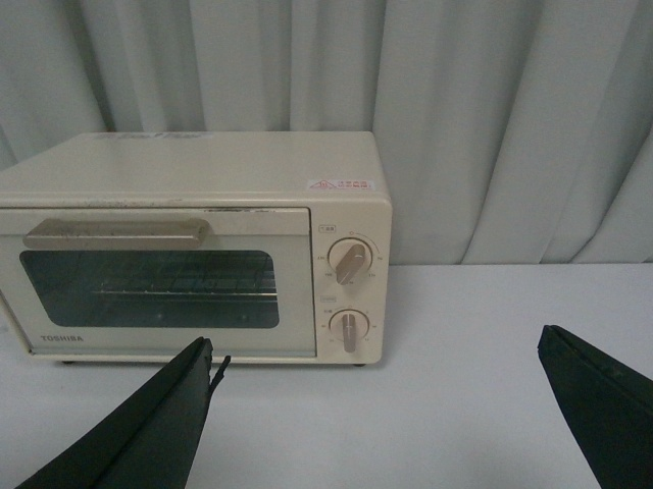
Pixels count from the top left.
(1) Give the along-axis distance from the fingertip plane to the handle at (55, 233). [mm] Roughly is fine.
Solution: 193
(2) In this wrist-cam shot, is the handle at (55, 233) right of the fingers? (yes/no)
Solution: No.
